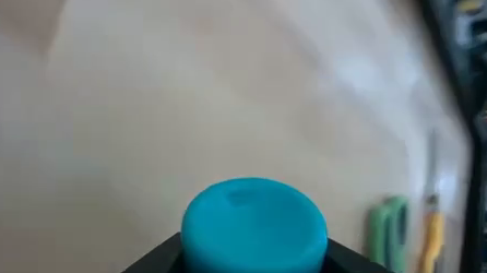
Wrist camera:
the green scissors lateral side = Right.
